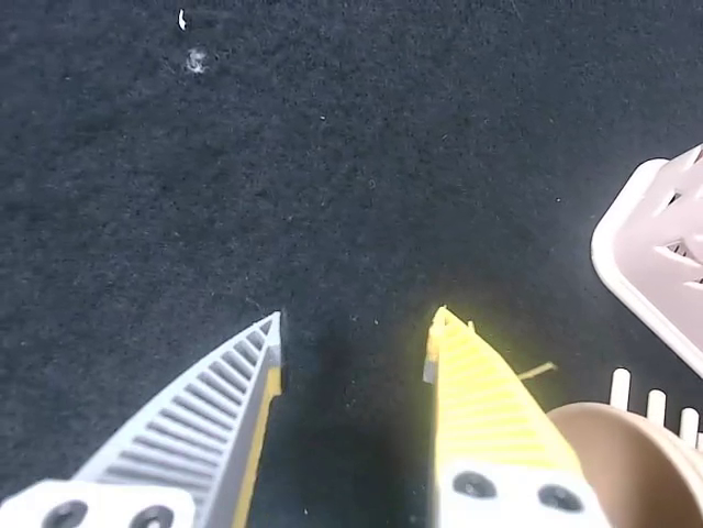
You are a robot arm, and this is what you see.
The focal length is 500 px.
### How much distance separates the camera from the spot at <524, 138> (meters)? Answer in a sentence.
Along the camera's viewing axis, the spot at <524, 138> is 0.202 m out.

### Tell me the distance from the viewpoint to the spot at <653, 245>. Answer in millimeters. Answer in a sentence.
The distance from the camera to the spot at <653, 245> is 171 mm.

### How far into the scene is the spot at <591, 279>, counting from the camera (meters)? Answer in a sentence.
The spot at <591, 279> sits 0.191 m from the camera.

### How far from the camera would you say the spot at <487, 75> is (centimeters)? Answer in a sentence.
From where the picture was taken, the spot at <487, 75> is about 20.6 cm away.

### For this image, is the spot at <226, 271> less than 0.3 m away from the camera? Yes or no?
Yes

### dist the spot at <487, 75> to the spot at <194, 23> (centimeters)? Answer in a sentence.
The vector from the spot at <487, 75> to the spot at <194, 23> has a length of 11.6 cm.

